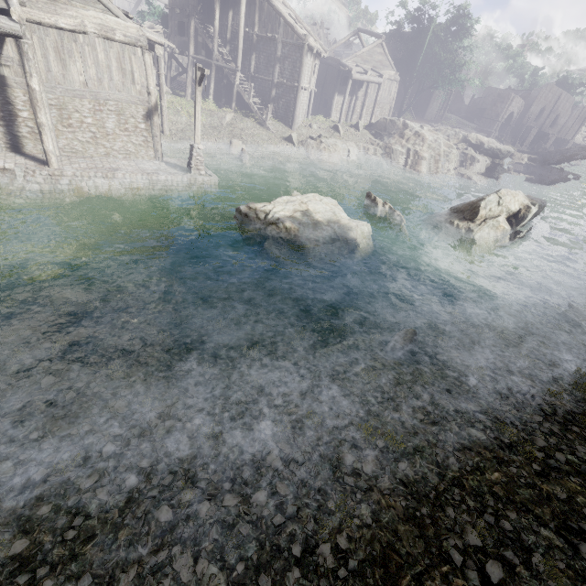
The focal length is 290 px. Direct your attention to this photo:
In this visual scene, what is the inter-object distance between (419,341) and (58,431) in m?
9.28

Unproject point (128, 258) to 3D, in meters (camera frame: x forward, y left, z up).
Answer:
(10.91, 6.12, 1.28)

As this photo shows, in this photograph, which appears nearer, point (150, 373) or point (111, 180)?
point (150, 373)

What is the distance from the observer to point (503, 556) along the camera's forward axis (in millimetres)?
4312

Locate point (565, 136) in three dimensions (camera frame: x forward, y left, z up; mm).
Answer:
(67125, -62405, 35765)

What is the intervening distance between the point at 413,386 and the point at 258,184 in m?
16.3

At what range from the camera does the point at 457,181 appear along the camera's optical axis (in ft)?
107

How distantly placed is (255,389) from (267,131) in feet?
85.4

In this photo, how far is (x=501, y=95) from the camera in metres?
46.8

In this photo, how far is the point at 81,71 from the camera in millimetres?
13594

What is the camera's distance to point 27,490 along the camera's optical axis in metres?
4.65

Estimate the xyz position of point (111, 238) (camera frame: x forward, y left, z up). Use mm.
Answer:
(11789, 7313, 2192)

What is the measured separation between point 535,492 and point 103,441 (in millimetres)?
7850

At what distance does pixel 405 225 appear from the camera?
16406mm

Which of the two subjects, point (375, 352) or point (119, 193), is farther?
point (119, 193)

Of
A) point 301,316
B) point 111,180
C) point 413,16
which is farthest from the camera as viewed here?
point 413,16

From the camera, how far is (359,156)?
29.0 meters

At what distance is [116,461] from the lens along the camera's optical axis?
16.8 feet

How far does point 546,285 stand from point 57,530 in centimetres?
1935

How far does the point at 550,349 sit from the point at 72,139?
73.3 feet

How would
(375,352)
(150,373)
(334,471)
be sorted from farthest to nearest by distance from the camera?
(375,352), (150,373), (334,471)

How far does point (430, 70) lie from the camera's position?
37.9 m

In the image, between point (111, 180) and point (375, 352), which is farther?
point (111, 180)
